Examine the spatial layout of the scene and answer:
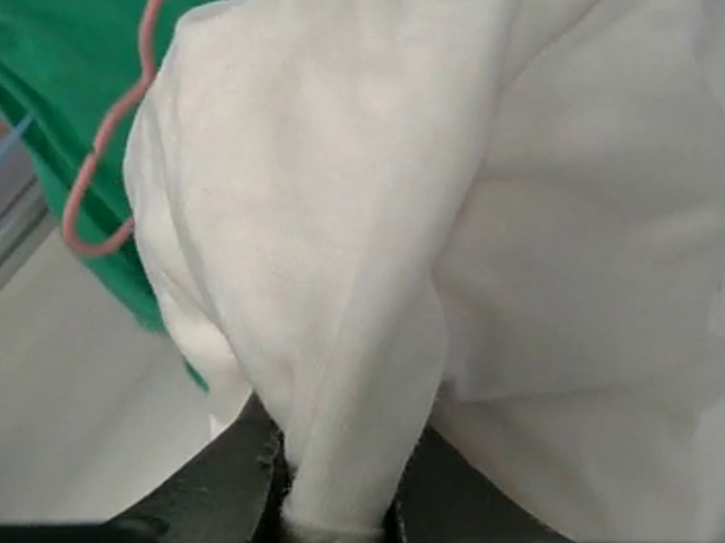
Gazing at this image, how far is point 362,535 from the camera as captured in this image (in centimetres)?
7.1

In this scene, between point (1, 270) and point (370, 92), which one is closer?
point (370, 92)

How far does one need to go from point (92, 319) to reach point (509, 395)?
1.983 feet

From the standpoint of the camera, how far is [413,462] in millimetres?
95

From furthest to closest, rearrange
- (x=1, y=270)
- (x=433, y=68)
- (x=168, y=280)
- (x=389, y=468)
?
(x=1, y=270), (x=168, y=280), (x=433, y=68), (x=389, y=468)

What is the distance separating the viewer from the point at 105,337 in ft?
2.19

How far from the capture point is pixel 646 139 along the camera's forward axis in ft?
0.45

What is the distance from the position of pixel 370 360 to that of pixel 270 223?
0.03 m

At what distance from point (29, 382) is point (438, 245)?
2.088ft

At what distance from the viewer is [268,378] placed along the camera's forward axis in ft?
0.34

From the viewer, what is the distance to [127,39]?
1.309 ft

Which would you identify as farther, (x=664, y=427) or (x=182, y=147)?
(x=664, y=427)

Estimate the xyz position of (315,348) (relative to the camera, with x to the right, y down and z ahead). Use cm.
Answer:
(-0.6, 1.0, 10.0)

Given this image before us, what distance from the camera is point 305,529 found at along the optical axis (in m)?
0.07

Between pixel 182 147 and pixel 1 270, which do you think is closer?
pixel 182 147

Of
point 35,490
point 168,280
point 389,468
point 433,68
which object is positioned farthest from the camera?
point 35,490

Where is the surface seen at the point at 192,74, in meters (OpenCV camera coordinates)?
(-0.027, -0.032, 0.127)

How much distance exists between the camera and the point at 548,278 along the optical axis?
0.13 meters

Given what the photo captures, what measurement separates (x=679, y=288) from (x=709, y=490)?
38.8 centimetres

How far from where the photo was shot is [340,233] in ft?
0.34

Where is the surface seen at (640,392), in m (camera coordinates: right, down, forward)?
(0.050, 0.022, 0.145)

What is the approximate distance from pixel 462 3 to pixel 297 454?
0.228 feet

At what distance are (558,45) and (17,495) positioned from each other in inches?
23.67
